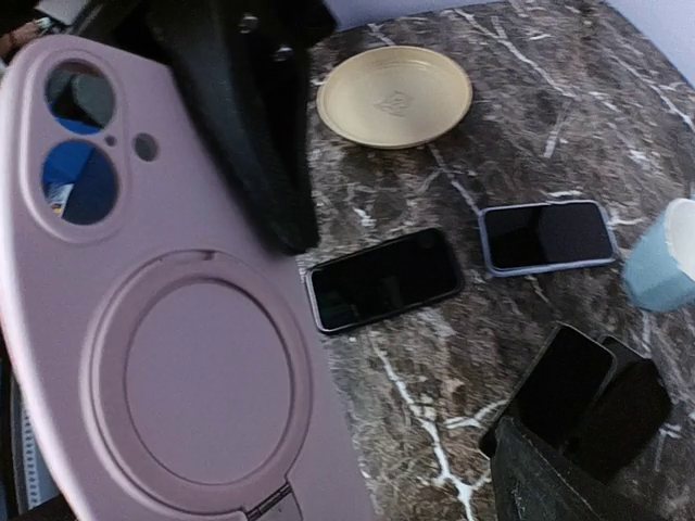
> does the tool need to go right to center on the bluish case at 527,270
Yes.
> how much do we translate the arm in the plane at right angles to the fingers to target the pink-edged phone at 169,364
0.030 metres left; 0.045 metres up.
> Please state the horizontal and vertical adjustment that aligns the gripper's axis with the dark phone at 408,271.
0.069 metres right; 0.079 metres down.
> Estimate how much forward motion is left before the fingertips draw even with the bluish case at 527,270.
Roughly 0.237 metres.
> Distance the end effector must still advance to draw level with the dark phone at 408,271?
Roughly 0.262 metres.
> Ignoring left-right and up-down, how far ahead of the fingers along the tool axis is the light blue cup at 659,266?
Roughly 0.147 metres.
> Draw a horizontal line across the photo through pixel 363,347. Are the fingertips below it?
Yes.
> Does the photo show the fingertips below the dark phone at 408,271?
Yes.
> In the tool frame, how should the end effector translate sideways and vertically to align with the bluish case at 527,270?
0.186 metres right; 0.066 metres down.
